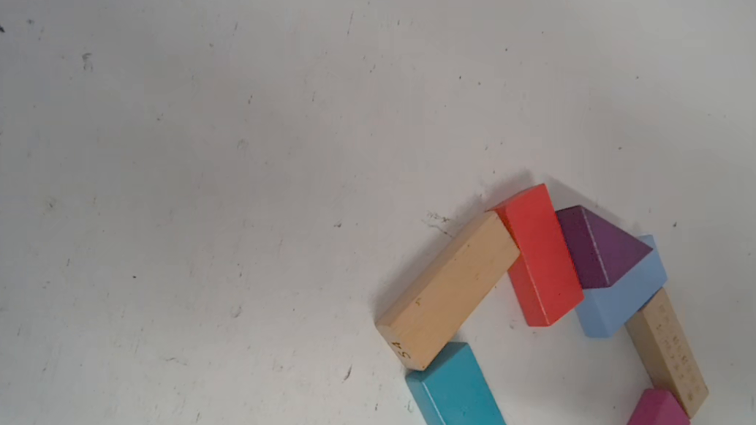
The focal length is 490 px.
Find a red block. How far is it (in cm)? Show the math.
Position in the image: (544, 273)
Endpoints: (515, 195), (558, 319)
Apparent size = √((558 - 515)² + (319 - 195)²) = 131 px
Physical size ≈ 6.3 cm
Distance = focal length · physical size / apparent size = 490 · 6.3 / 131 = 23.6 cm
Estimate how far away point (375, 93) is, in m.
0.227
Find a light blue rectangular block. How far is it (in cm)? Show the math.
Position in the image: (612, 303)
Endpoints: (582, 328), (659, 254)
Apparent size = √((659 - 582)² + (328 - 254)²) = 107 px
Physical size ≈ 6.4 cm
Distance = focal length · physical size / apparent size = 490 · 6.4 / 107 = 29.3 cm
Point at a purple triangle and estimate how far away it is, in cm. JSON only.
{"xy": [607, 252], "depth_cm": 24.8}
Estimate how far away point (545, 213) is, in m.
0.247
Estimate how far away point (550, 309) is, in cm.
24.7
